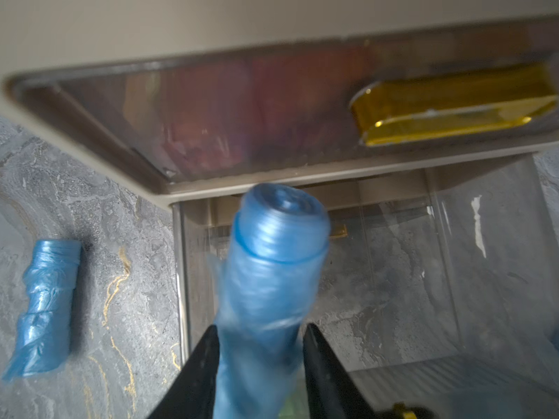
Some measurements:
Input: Work out how far point (96, 288) is from the camera's viewpoint. In cm, please. Format: JSON
Output: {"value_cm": 23.1}
Input: How much farther than point (101, 153) is point (403, 229) from the camera (cm)? Format: JSON
Output: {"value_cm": 21.3}
Input: Tell me the distance from the viewpoint to point (142, 169). In cm, please. Format: JSON
Output: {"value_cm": 7.9}
Input: What's the camera's distance to point (148, 353) (cm)? Format: JSON
Output: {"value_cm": 22.4}
Input: Q: distance between point (101, 153) and point (403, 229) (cm)? Format: JSON
Output: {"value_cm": 28.5}
Input: How far is point (524, 337) from where the picture was taken (cm)? Format: JSON
Output: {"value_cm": 26.0}
Input: How far into the scene is point (475, 189), counting from the camera (cm)? Format: JSON
Output: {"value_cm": 29.1}
